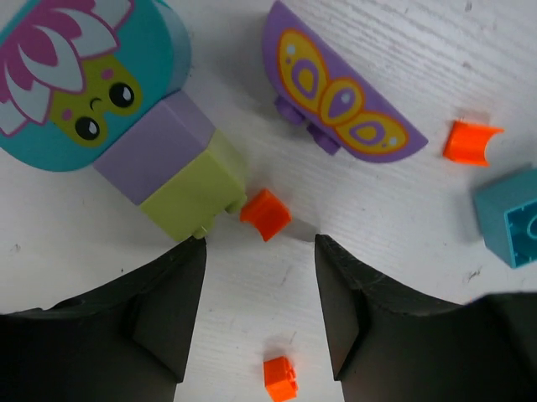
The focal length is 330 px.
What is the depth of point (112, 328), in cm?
6.4
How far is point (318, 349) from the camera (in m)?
0.183
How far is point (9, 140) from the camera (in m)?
0.096
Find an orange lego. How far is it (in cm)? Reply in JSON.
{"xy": [468, 140], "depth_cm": 13.5}
